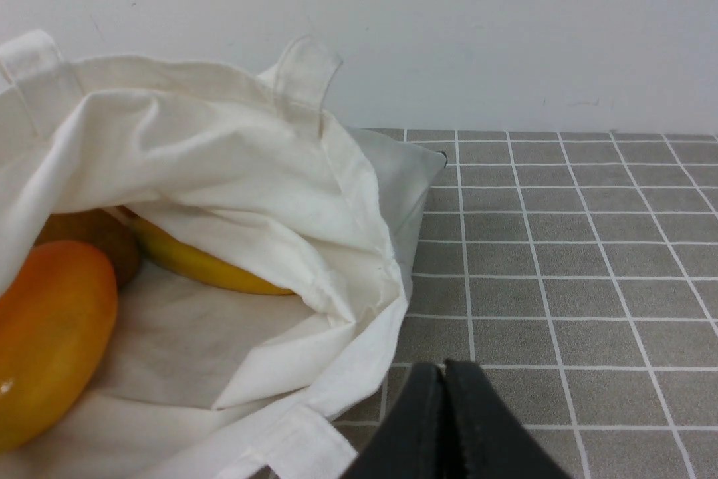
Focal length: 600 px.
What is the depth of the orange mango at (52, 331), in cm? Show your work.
Physical span ≈ 10.2 cm
Edge pixels: (52, 243), (52, 426)
Span in pixels = 426 - 243 = 183 px
Depth = focal length * physical span / span in pixels = 600 * 10.2 / 183 = 33.4 cm
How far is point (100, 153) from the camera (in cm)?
32.0
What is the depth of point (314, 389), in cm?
26.1
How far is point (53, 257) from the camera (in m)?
0.336
